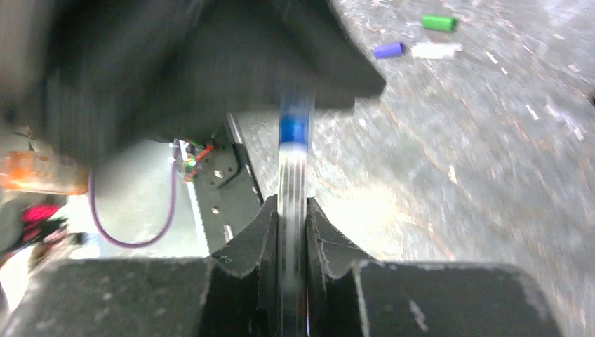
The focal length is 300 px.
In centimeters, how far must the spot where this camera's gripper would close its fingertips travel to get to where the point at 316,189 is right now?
19.4

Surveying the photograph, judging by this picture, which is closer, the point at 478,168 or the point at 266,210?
the point at 266,210

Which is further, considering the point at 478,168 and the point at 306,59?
the point at 478,168

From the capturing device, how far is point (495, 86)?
257 mm

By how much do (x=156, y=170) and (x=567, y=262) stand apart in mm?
544

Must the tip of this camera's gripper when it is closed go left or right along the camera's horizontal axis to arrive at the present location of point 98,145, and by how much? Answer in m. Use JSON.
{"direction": "left", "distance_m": 0.054}

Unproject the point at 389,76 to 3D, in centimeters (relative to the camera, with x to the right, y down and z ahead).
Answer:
(9.7, -9.6, 31.4)

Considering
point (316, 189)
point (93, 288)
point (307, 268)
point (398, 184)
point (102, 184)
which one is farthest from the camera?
point (102, 184)

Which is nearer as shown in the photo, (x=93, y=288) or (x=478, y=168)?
(x=93, y=288)

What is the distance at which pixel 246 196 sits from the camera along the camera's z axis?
0.400 meters

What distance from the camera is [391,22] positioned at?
32.2 centimetres

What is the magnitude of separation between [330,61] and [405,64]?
0.220 metres

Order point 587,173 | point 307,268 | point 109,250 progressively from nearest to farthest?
point 307,268 → point 587,173 → point 109,250

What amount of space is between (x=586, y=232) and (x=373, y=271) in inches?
10.46

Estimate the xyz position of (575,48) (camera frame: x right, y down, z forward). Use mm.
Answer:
(214, -93, 231)

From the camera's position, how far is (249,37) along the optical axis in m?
0.099

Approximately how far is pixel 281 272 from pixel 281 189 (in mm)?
30

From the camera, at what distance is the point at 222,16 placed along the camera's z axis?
9.4cm

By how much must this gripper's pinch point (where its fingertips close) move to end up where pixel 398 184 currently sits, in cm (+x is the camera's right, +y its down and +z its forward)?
(10.0, -0.2, 14.2)

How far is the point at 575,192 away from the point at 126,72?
0.286 m

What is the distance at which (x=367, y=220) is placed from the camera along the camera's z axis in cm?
30.3

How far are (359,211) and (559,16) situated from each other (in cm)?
23.0

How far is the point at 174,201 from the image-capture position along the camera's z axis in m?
0.485

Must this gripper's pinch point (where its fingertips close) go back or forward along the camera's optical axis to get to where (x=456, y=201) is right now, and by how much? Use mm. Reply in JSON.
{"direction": "forward", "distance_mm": 111}

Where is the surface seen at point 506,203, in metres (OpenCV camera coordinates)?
(0.168, 0.027, 0.240)

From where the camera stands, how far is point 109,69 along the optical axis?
76 mm

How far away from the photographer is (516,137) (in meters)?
0.243
